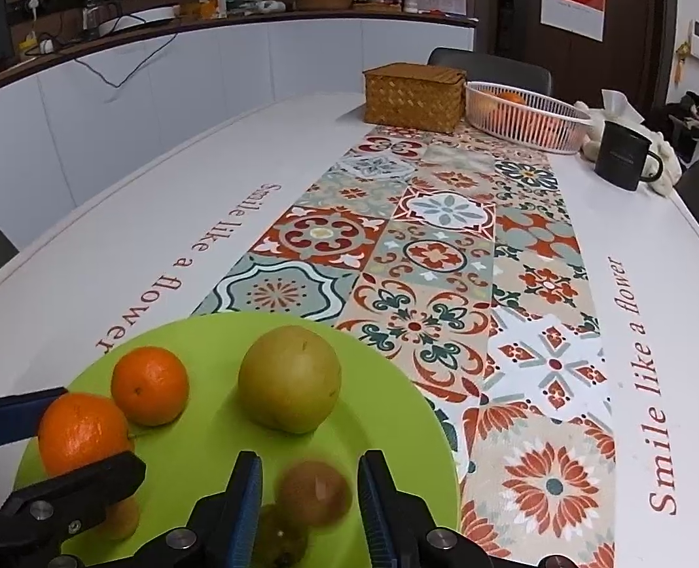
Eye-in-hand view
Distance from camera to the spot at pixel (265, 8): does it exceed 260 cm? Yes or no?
no
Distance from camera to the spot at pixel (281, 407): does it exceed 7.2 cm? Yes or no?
yes
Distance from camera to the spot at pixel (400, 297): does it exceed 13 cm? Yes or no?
yes
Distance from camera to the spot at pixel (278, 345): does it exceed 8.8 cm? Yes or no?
yes
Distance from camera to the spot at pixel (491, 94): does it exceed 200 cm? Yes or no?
no
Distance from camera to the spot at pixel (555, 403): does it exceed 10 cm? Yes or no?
yes
